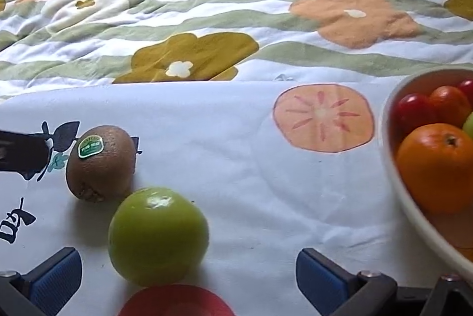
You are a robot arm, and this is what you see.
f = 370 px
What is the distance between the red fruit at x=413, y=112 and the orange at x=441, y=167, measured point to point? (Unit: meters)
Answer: 0.055
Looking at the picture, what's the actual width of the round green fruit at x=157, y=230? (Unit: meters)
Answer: 0.053
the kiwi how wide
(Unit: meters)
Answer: 0.047
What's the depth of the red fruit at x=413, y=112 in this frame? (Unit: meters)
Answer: 0.213
